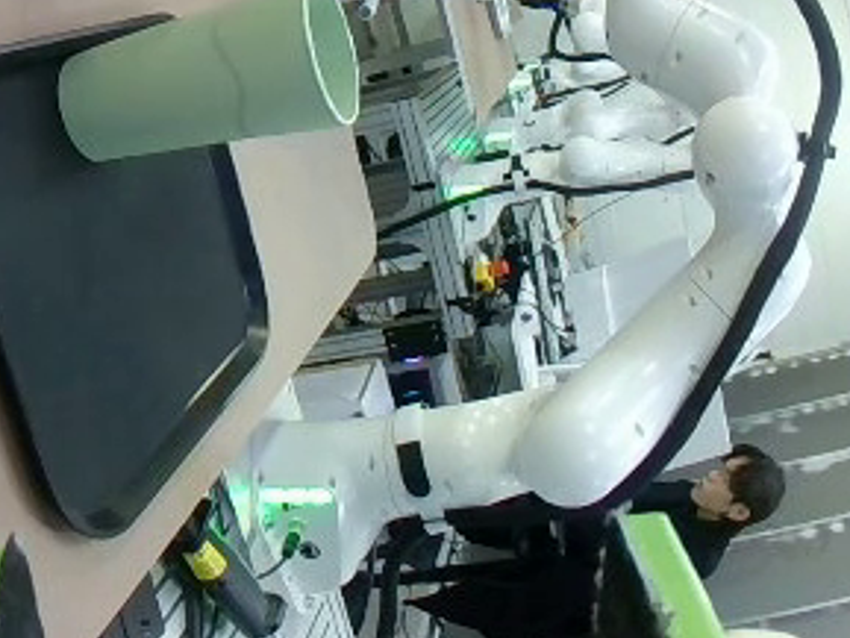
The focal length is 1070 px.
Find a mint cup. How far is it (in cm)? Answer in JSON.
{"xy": [266, 66], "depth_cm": 54.8}
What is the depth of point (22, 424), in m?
0.494
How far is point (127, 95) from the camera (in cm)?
58.3
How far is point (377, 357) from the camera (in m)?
2.727
